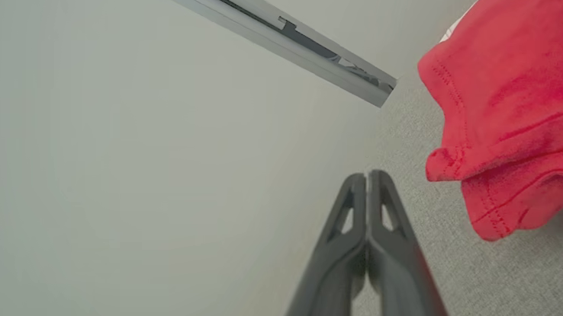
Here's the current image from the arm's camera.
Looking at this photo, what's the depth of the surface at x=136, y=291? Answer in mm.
1048 mm
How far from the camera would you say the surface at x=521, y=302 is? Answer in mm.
175 mm
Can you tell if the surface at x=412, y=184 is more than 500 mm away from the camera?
no
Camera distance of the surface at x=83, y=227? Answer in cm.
94.3 cm
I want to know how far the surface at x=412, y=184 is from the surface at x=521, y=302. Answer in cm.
14.3 cm
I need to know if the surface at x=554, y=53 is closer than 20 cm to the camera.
yes
